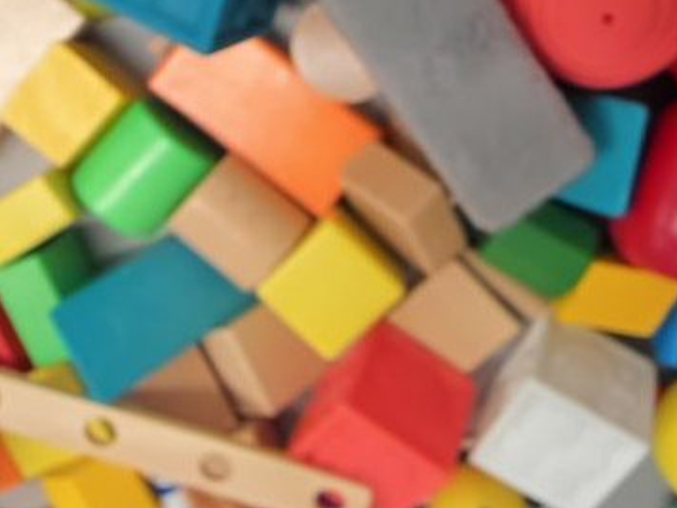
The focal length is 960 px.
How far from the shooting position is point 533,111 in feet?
1.107

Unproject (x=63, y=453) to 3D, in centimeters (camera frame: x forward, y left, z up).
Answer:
(44.9, 12.3, -8.9)

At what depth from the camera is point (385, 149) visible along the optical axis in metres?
0.392

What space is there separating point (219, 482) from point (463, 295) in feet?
0.421

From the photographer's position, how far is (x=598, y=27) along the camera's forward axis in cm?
32.6

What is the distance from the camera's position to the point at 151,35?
0.413 m

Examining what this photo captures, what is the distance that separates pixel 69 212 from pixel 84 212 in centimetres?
4.3

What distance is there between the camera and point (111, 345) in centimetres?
40.6

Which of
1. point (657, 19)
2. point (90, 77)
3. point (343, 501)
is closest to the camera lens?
point (657, 19)

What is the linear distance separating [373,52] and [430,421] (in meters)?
0.156

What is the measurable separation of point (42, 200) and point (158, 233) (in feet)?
0.197

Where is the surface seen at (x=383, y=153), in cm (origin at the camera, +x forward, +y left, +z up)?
(39.0, -1.8, 4.1)

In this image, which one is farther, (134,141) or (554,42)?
(134,141)

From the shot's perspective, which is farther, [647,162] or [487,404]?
[487,404]

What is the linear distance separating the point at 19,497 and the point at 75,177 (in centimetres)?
17.3

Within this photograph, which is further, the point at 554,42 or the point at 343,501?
the point at 343,501

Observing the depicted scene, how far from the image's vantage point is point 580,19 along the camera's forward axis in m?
0.327

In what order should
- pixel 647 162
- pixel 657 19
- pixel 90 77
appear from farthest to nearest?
pixel 90 77
pixel 647 162
pixel 657 19

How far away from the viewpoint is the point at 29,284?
40.6 cm

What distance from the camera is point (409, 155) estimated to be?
0.398 metres

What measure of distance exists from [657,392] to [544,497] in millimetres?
73

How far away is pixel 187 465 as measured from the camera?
413 mm

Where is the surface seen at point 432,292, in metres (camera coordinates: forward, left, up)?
(0.412, -0.040, -0.016)
